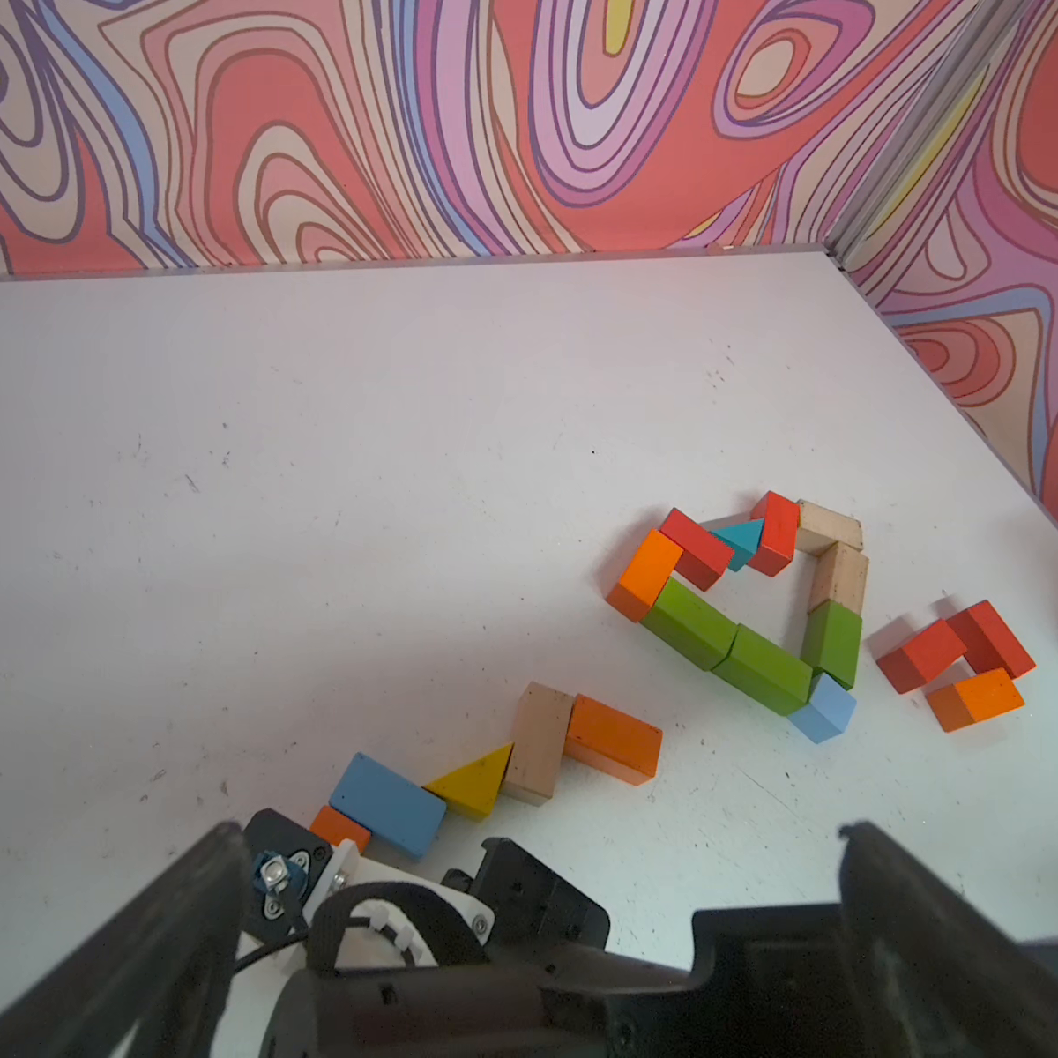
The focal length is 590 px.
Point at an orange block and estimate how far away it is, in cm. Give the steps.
Location: (612, 740)
Endpoints: (569, 723), (658, 761)
Size in pixels = sqrt((658 - 569)^2 + (761 - 723)^2) = 97 px
Physical size: about 5.9 cm
Distance from the camera = focal length * physical size / size in pixels = 590 * 5.9 / 97 = 35.9 cm
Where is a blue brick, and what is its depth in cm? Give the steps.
Location: (400, 813)
Endpoints: (340, 780), (435, 835)
Size in pixels = sqrt((435 - 340)^2 + (835 - 780)^2) = 110 px
Physical size: about 5.8 cm
Distance from the camera = focal length * physical size / size in pixels = 590 * 5.8 / 110 = 31.1 cm
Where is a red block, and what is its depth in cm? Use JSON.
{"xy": [994, 648], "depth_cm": 48.8}
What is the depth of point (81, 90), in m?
0.425
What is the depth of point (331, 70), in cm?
47.9
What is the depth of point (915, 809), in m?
0.428
